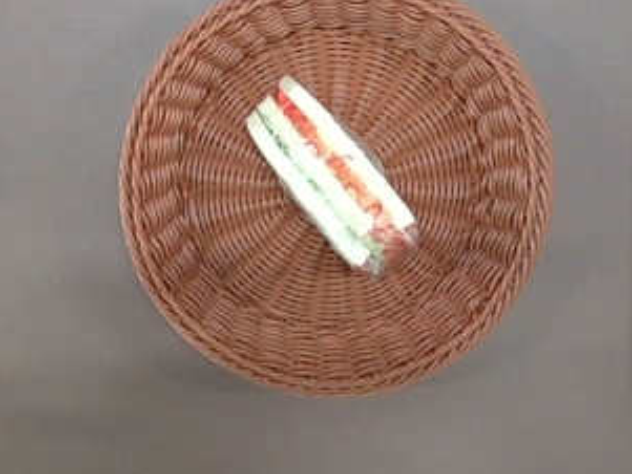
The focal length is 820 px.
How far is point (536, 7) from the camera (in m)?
0.579
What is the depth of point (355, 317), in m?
0.613
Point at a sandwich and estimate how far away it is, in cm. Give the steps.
Pixel: (330, 177)
Opposite edges: (296, 202), (362, 150)
Apparent span = √((362 − 296)² + (202 − 150)²) = 84 px
Physical span ≈ 5.4 cm
Distance from the camera = focal length × physical span ÷ apparent span = 820 × 5.4 ÷ 84 = 52.7 cm
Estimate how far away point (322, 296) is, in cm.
61.3
